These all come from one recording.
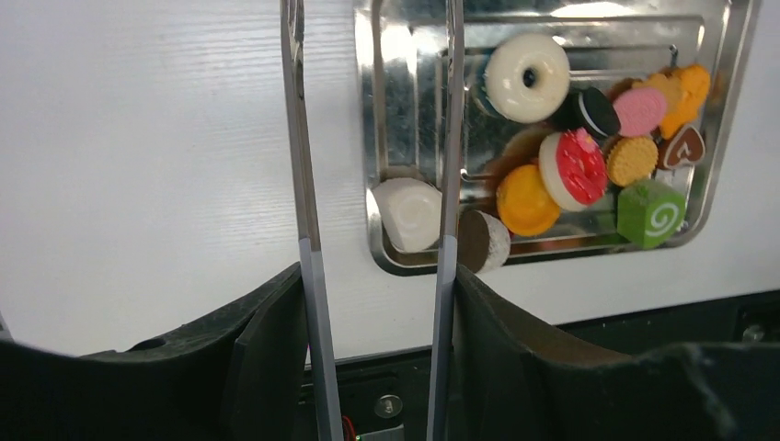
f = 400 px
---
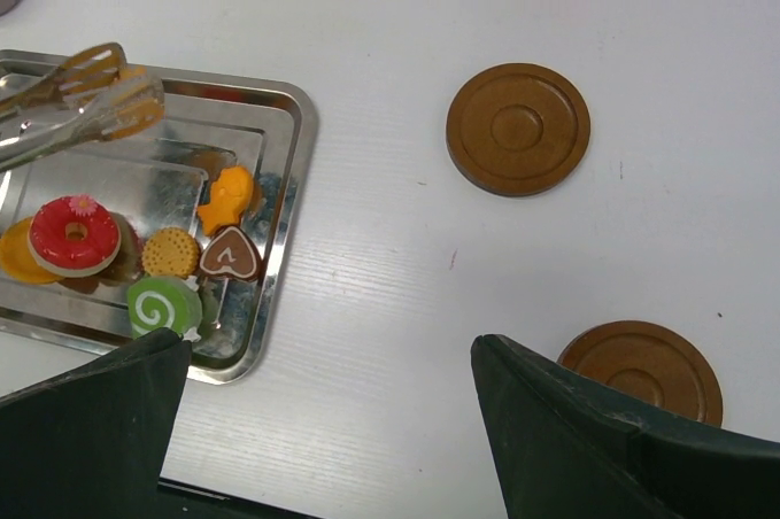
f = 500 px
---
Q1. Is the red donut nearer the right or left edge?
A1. left

